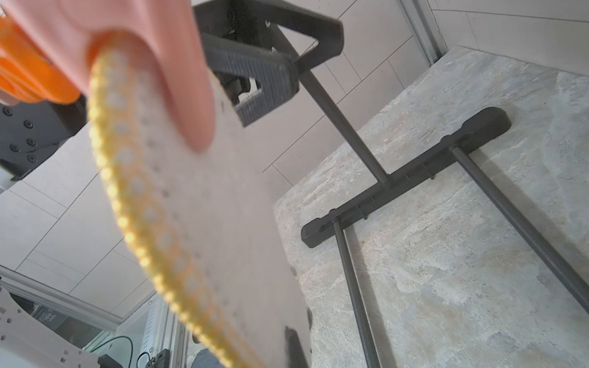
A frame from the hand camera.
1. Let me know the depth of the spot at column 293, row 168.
approximately 681 millimeters
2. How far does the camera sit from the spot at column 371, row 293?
approximately 376 millimeters
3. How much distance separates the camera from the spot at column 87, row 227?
approximately 654 millimeters
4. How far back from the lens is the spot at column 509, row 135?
approximately 379 millimeters
